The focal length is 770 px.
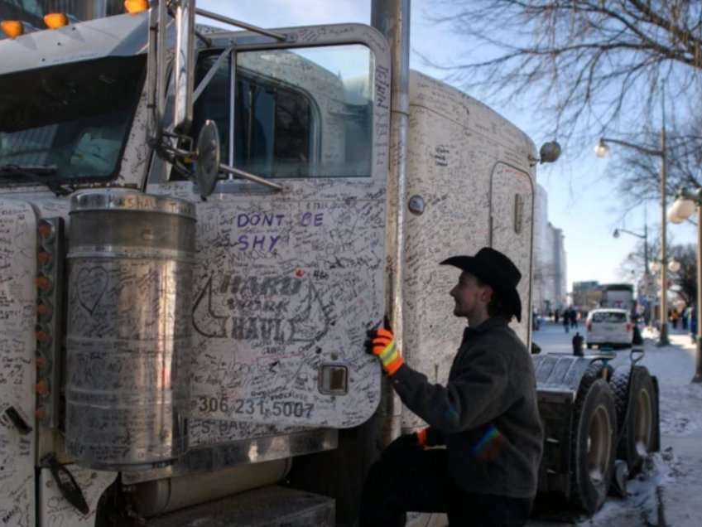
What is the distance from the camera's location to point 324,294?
2.93 m

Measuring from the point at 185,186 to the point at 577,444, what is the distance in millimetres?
3411

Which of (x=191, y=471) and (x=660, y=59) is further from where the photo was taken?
(x=660, y=59)

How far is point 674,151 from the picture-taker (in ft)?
74.0

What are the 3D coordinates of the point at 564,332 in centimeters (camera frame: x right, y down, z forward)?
(1161, 375, 4153)

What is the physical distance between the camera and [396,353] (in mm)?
2900

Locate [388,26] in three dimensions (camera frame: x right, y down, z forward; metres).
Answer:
(0.16, -1.03, 3.33)

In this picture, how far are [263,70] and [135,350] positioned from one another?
4.25 ft

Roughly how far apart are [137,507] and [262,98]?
1719 millimetres

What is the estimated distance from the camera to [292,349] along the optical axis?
2926 millimetres

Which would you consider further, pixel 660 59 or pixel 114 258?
pixel 660 59

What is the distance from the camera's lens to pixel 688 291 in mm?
66000

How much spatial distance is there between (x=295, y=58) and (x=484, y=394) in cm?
153

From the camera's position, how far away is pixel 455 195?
12.1ft

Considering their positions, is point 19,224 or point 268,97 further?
point 268,97

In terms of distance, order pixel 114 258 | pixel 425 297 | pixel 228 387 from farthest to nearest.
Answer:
pixel 425 297, pixel 228 387, pixel 114 258

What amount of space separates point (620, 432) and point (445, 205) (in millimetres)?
3610

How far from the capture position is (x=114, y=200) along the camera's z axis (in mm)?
2523

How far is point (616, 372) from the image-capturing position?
6.53 meters

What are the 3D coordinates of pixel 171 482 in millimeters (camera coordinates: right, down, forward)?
(-723, 883, 3088)

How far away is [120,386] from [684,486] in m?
5.66

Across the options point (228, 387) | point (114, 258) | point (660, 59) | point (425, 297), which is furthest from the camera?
point (660, 59)

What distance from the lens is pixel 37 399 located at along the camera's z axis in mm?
2613
